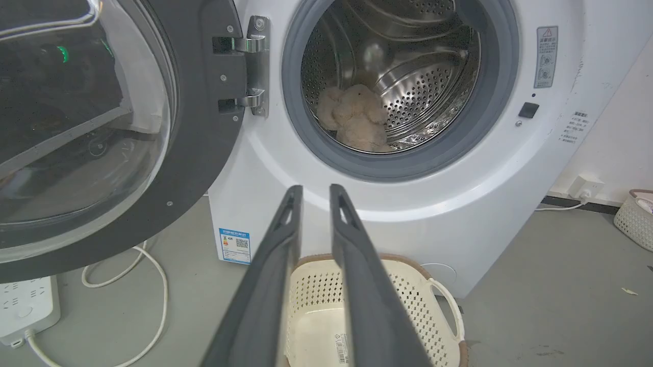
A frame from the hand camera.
Q1. depth of the spot at column 594, row 62
a. 46.7 in
b. 23.6 in
c. 11.9 in
d. 6.0 in
A1. c

Q2. Is the distance from the camera to the spot at column 187, row 226 greater than the distance to the spot at column 202, row 93?
a. No
b. Yes
A2. b

Q3. please estimate depth for the spot at column 234, row 258
a. 23.3 in
b. 5.2 in
c. 11.0 in
A3. a

Q4. Give me the range from the camera to the spot at column 380, row 134.
a. 25.0 in
b. 7.4 in
c. 13.6 in
d. 4.0 in
A4. a

Q5. Is the gap between the camera and the spot at column 579, row 326 smaller than 13 in?
a. Yes
b. No
A5. b

Q6. In this photo, does the spot at column 525, row 317 lie less than 10 in from the point the shot was taken from?
a. Yes
b. No
A6. b

